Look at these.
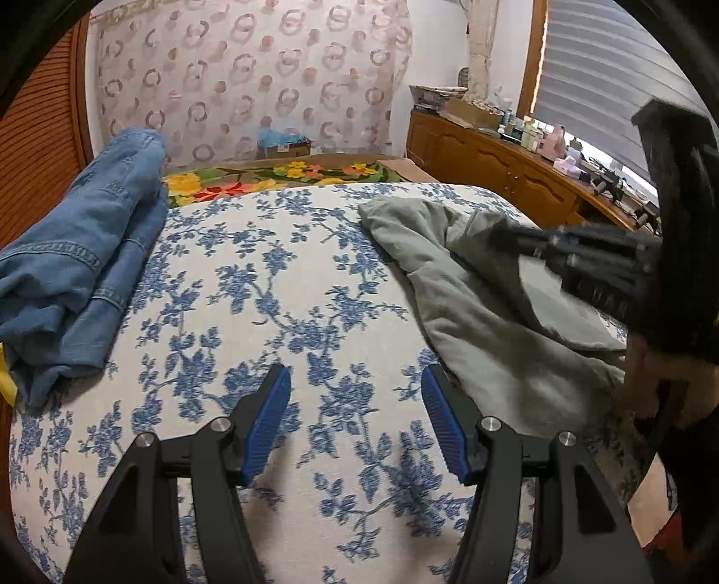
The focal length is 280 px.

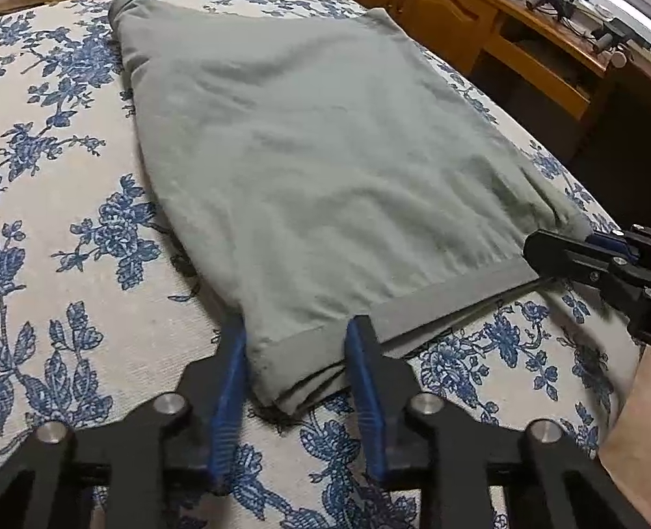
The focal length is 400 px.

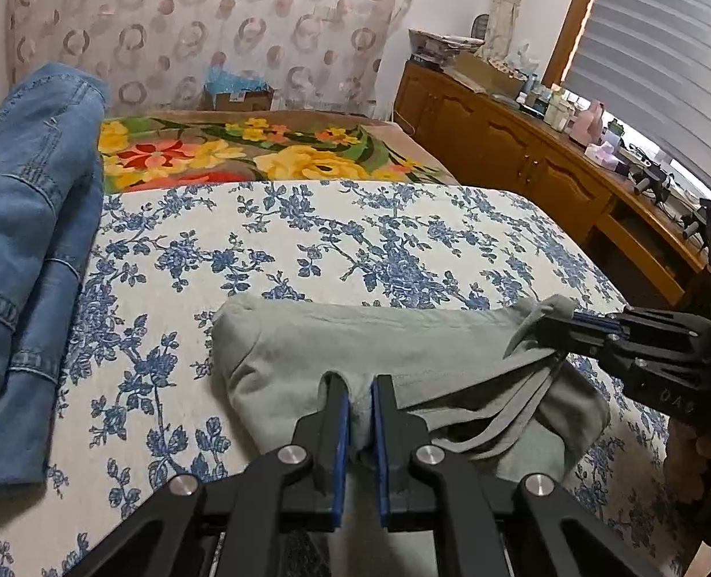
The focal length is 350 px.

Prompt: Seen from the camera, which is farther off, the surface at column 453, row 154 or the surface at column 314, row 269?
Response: the surface at column 453, row 154

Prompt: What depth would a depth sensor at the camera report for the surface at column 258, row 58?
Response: 60.8 inches

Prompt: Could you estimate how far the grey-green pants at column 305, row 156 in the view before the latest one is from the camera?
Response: 7.1 inches

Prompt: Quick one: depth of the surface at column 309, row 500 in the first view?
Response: 4.3 inches

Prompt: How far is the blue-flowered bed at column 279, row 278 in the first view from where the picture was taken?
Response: 8.7 inches

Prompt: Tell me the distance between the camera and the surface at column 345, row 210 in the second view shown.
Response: 6.4 inches

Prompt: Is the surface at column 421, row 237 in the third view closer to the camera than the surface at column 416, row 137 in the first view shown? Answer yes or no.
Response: yes

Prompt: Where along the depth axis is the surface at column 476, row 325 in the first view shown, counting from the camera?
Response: 7.0 inches

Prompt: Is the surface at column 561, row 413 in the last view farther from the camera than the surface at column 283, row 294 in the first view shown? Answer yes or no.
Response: no

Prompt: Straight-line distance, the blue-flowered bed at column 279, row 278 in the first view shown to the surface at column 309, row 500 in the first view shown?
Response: 6.6 inches

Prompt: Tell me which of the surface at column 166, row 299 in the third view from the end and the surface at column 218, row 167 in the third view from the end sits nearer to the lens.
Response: the surface at column 166, row 299 in the third view from the end

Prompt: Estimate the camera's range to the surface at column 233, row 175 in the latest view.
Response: 33.2 inches

